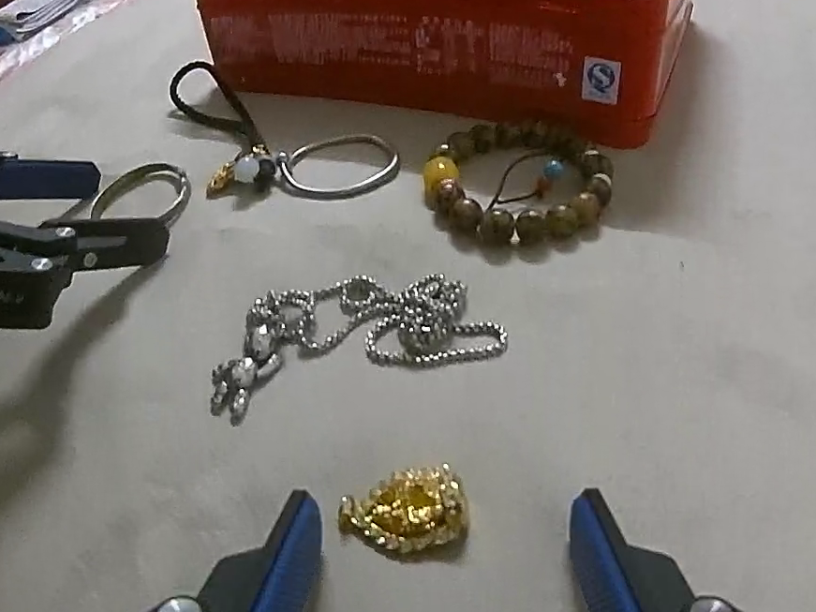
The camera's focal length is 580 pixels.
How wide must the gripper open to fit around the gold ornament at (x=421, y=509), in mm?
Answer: Just about 19 mm.
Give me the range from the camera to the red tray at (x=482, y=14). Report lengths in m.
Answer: It's roughly 0.202 m from the lens.
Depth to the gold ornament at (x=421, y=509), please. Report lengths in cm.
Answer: Its depth is about 12.6 cm.
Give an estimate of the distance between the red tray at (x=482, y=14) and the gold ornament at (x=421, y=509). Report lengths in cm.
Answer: Around 19.1 cm.
